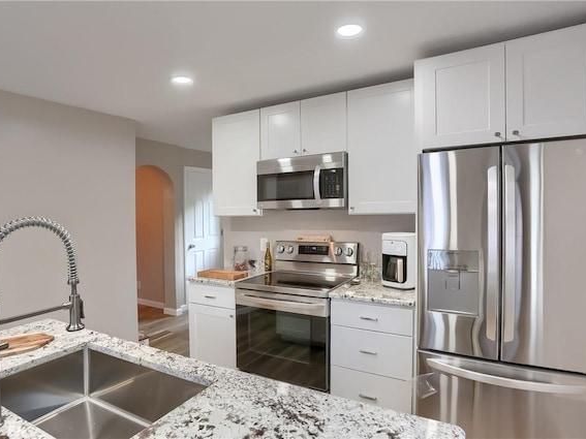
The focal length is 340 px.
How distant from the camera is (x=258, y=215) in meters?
3.00

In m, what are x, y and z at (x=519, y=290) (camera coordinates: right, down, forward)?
(1.10, 0.35, 1.69)

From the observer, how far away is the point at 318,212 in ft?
9.90

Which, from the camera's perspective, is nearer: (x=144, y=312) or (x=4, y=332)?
(x=4, y=332)

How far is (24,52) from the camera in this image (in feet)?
6.32

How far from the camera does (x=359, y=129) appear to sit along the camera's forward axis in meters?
2.47

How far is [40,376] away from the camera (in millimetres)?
1240

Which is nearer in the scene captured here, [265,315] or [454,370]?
[454,370]

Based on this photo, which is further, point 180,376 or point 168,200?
point 168,200

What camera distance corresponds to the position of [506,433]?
1.71 metres

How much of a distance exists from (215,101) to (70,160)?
1.36 meters

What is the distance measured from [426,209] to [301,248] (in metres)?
1.34

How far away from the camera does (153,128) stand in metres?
3.74

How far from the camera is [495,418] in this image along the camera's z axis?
1727mm

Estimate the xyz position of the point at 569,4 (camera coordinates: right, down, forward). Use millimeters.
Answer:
(1256, -976, 1591)

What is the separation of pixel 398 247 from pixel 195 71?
1.77 metres

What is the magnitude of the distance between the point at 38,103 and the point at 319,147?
7.46 feet

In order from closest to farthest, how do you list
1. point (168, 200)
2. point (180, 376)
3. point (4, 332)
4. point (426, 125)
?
point (180, 376), point (4, 332), point (426, 125), point (168, 200)

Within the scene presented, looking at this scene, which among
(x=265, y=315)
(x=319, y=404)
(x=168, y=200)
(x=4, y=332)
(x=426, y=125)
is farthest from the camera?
(x=168, y=200)

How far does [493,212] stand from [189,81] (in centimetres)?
208

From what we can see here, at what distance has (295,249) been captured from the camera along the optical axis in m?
3.05

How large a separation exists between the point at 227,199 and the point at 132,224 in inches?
43.8

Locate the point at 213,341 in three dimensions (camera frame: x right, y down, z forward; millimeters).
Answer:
(-652, 996, 2787)
